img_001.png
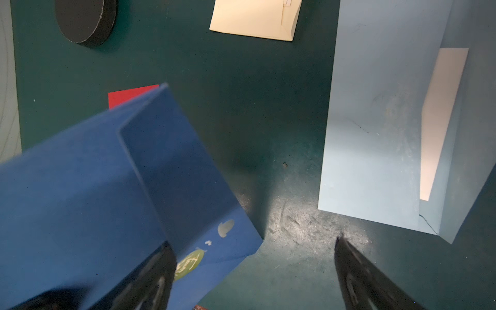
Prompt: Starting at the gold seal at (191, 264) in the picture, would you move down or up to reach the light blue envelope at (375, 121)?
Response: up

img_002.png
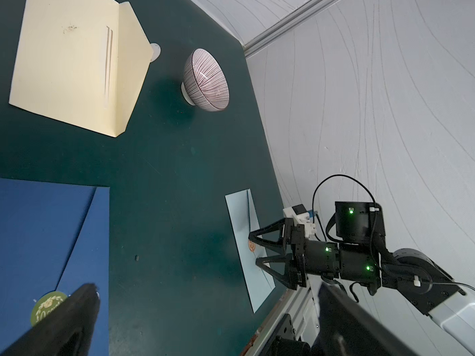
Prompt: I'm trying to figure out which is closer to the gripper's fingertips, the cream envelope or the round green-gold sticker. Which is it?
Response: round green-gold sticker

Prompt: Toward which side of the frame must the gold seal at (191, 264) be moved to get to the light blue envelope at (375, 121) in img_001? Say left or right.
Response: right

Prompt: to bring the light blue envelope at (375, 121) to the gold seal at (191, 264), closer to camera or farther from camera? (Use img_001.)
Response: closer

